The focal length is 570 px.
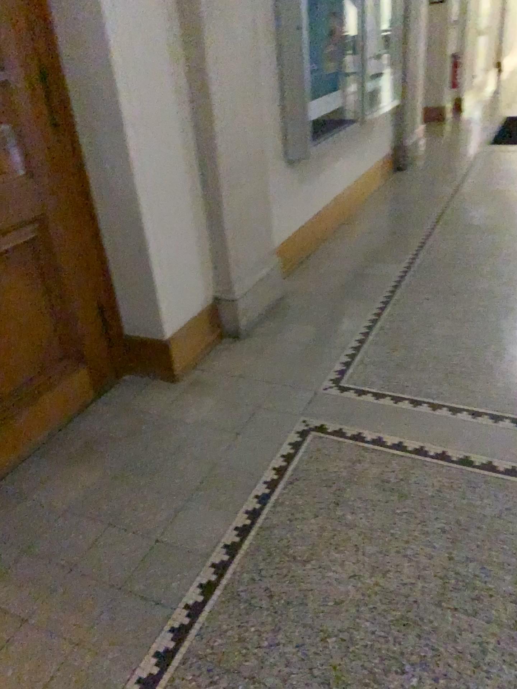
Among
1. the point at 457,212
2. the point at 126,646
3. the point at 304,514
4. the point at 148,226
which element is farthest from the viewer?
the point at 457,212

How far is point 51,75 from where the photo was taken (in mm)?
2238

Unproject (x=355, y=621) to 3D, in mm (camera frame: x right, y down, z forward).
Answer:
(277, 803, 1607)

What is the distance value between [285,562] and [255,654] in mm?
308

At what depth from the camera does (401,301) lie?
3387mm

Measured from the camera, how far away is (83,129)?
235 cm

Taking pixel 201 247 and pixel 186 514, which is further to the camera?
pixel 201 247

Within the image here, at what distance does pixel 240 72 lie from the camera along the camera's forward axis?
10.2 feet

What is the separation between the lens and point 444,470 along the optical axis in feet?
6.84

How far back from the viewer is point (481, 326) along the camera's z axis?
3031mm

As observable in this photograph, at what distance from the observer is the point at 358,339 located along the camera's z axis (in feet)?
9.93

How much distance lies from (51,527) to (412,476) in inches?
51.7

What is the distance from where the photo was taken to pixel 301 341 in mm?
3061

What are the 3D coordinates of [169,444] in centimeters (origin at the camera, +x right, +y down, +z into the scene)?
(-37, 45, 239)

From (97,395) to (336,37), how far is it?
312cm

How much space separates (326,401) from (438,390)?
50 cm

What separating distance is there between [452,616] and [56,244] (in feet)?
6.50

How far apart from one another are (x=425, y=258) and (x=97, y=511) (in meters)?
2.81

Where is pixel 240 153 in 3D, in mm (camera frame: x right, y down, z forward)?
(-96, -1001, 3107)

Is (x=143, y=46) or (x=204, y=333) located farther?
(x=204, y=333)

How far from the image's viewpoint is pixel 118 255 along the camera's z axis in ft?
8.50

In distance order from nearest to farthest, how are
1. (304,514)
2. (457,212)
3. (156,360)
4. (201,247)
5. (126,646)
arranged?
(126,646)
(304,514)
(156,360)
(201,247)
(457,212)

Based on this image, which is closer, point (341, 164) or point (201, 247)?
point (201, 247)
